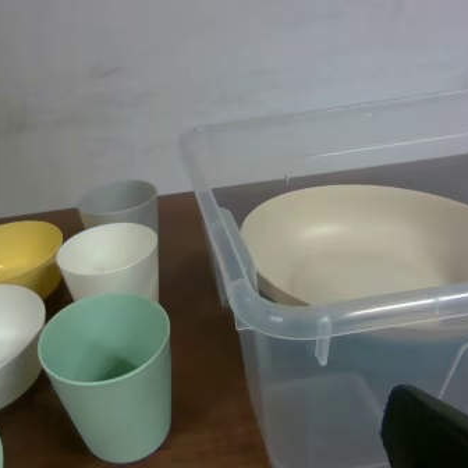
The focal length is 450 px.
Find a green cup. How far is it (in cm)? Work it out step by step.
Location: (105, 346)
Opposite edges: (102, 296), (107, 460)
Size in the image = √((107 − 102)² + (460 − 296)²) = 164 px
True size ≈ 9.7 cm
Distance = focal length × true size / size in the image = 450 × 9.7 / 164 = 26.6 cm
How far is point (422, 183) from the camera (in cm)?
43.5
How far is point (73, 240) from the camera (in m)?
0.357
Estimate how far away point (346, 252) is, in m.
0.393
